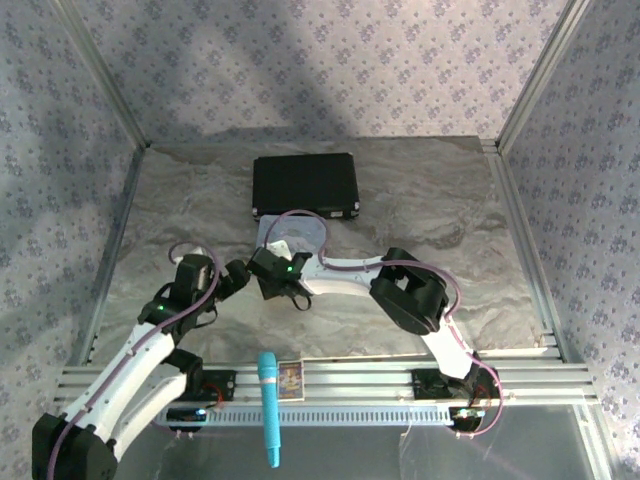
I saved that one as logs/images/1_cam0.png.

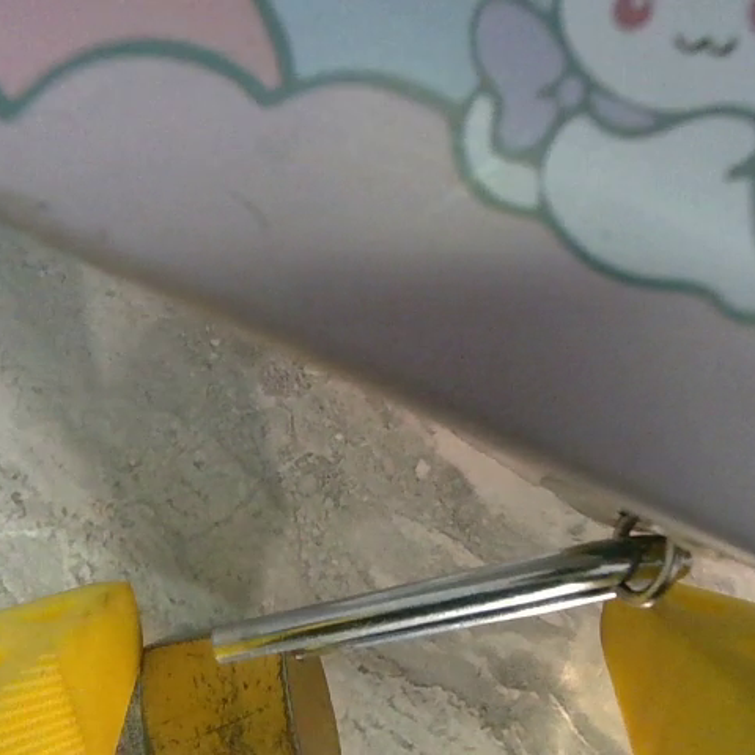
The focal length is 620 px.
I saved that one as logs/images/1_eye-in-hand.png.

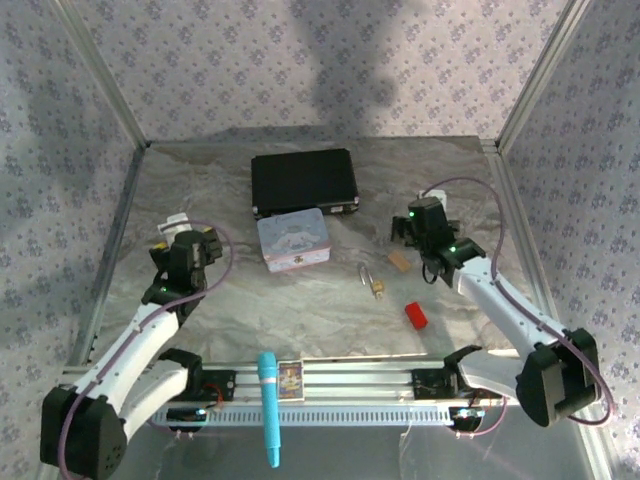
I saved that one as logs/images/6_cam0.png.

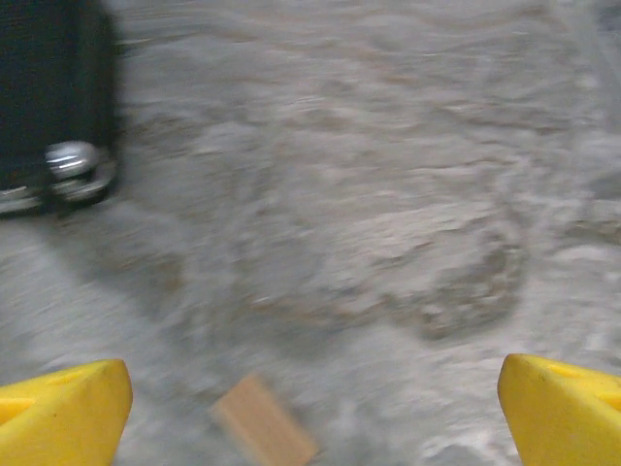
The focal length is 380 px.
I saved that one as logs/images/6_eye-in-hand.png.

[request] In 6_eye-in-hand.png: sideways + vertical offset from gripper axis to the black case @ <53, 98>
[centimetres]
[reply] Left: 17.0 centimeters, up: 4.7 centimeters
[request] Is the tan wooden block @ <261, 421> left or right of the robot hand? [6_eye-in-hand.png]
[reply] Left
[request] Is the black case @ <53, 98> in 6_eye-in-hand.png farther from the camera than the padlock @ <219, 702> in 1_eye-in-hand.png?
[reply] Yes
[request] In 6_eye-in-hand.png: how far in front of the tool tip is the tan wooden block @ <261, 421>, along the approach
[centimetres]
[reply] 8.3 centimeters
